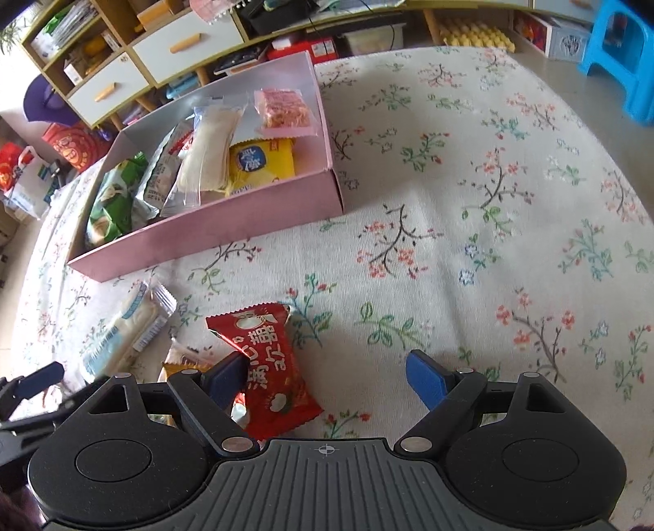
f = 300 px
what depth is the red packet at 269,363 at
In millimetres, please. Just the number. 127
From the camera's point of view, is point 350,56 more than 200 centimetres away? no
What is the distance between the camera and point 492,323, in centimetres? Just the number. 15.1
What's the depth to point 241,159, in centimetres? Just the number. 21.5
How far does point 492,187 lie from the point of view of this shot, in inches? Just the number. 7.3
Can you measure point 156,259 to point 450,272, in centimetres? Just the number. 21.7
